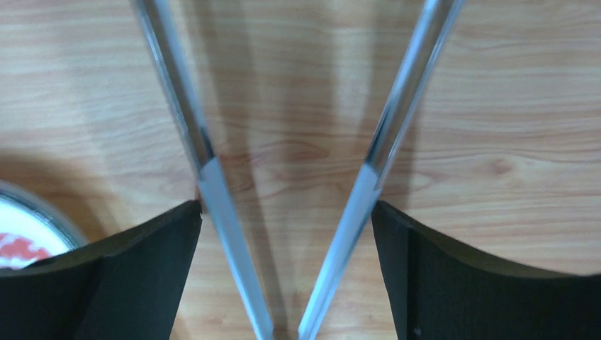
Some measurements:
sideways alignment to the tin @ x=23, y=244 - Left: 14.0 centimeters
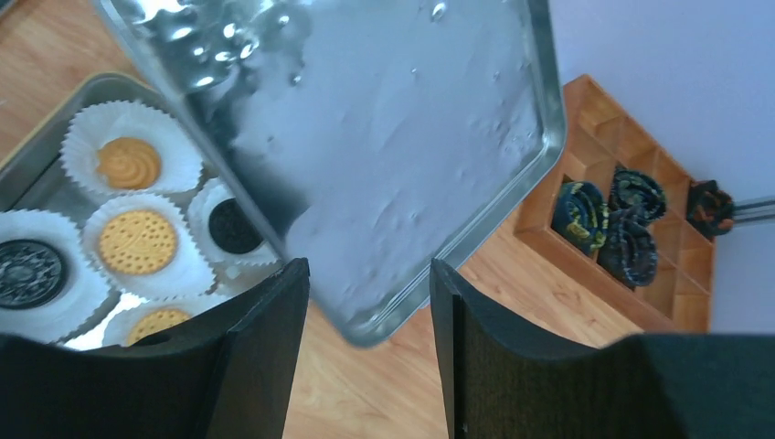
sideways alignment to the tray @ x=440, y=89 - Right: 3.2 centimeters
